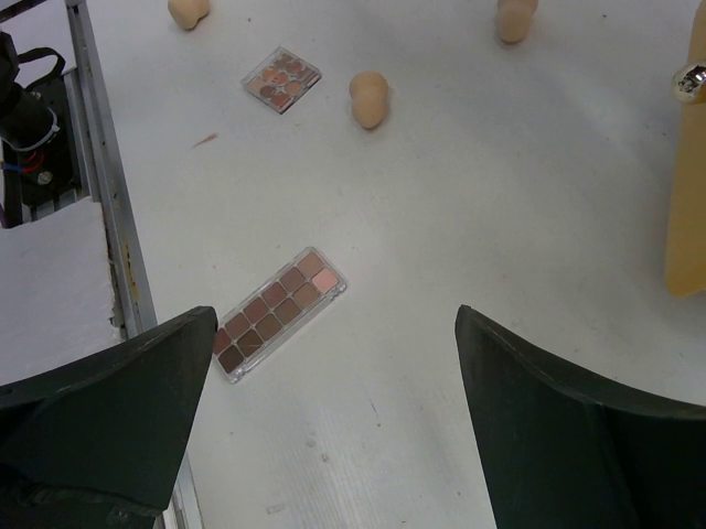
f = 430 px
> Is the long brown eyeshadow palette @ (298, 292) less than 60 centimetres from the gripper's fingertips?
Yes.
